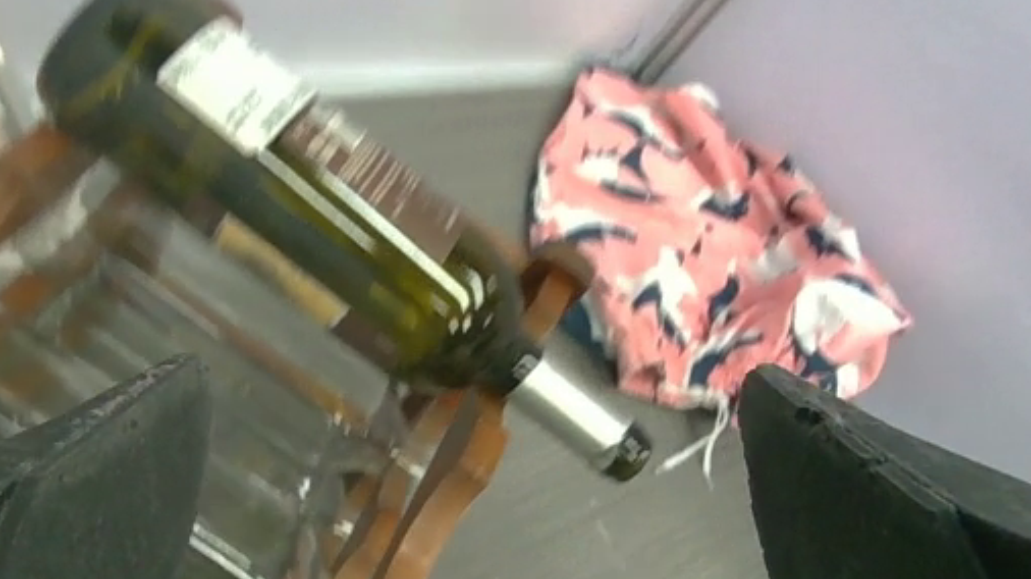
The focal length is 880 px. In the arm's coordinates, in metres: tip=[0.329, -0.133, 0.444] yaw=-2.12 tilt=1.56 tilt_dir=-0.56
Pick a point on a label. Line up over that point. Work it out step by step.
Label: pixel (225, 80)
Spot straight below the gripper: below the image
Gap right in the image ≈ -0.048 m
Gap up in the image ≈ 0.177 m
Image right, in the arm's axes = (cos(yaw), sin(yaw)) = (cos(-2.12), sin(-2.12)) = (-0.522, -0.853)
Image up, in the arm's axes = (-sin(yaw), cos(yaw)) = (0.853, -0.522)
Move = gap right × image right + gap up × image up = -0.048 × (-0.522, -0.853) + 0.177 × (0.853, -0.522) = (0.176, -0.051) m
Target = tip + move = (0.329, -0.133) + (0.176, -0.051) = (0.505, -0.184) m
Length of the move = √(0.176² + (-0.051)²) = 0.183 m
Lined up already (within 0.02 m)? 0.183 ≥ 0.02, so no
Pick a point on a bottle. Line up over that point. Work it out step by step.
Bottle: pixel (166, 94)
Spot straight below the gripper: below the image
Gap right in the image ≈ -0.065 m
Gap up in the image ≈ 0.168 m
Image right, in the arm's axes = (cos(yaw), sin(yaw)) = (cos(-2.12), sin(-2.12)) = (-0.522, -0.853)
Image up, in the arm's axes = (-sin(yaw), cos(yaw)) = (0.853, -0.522)
Move = gap right × image right + gap up × image up = -0.065 × (-0.522, -0.853) + 0.168 × (0.853, -0.522) = (0.177, -0.032) m
Target = tip + move = (0.329, -0.133) + (0.177, -0.032) = (0.506, -0.165) m
Length of the move = √(0.177² + (-0.032)²) = 0.180 m
Lined up already (within 0.02 m)? 0.180 ≥ 0.02, so no
